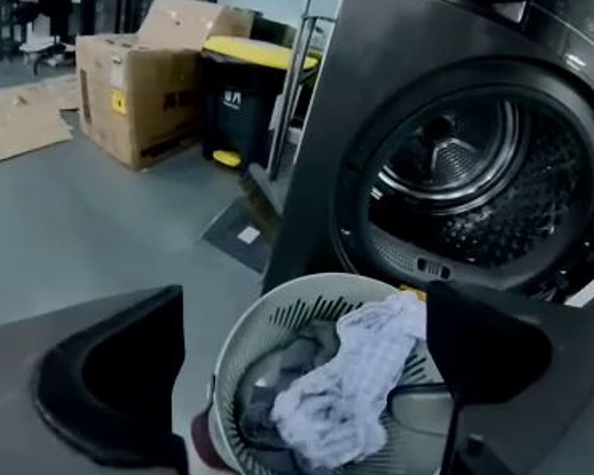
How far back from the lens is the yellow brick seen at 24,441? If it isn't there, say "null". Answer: null
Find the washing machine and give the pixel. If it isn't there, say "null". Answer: 480,135
